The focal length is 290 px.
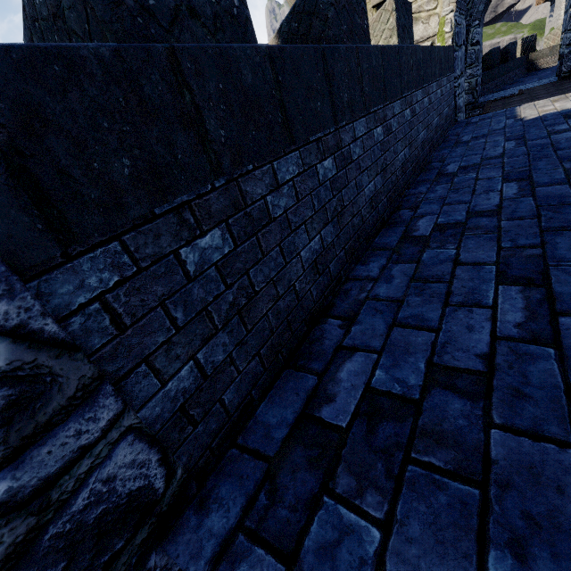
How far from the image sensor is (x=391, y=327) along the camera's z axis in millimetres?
1881

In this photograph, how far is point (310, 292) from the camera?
6.88 ft

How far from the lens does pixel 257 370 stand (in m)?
1.67

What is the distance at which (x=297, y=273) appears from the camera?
1.95m

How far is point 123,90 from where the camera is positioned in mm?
1002

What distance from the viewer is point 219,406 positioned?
56.8 inches

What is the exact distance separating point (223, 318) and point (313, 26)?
4020 mm

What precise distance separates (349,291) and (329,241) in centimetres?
45

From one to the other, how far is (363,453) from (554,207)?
2766 mm

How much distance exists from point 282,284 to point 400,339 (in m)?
0.80

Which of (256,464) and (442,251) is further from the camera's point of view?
(442,251)

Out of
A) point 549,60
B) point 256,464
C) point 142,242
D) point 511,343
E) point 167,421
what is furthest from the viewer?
point 549,60

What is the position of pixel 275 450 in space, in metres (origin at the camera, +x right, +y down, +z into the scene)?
(-0.05, 0.80, 1.38)

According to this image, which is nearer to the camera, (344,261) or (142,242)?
(142,242)

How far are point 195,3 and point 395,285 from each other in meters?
2.40

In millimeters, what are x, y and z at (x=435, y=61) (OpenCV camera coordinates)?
(2762, -4123, 5246)

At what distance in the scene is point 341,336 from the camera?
75.7 inches

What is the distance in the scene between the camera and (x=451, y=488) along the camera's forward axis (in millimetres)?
1049

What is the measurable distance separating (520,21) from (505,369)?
10343 centimetres

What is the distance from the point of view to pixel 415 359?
1.58 metres

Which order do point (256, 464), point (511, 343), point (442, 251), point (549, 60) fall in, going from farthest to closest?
point (549, 60) > point (442, 251) > point (511, 343) > point (256, 464)

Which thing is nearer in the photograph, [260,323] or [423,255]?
[260,323]

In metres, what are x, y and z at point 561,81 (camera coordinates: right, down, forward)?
(10.76, -7.94, 11.12)
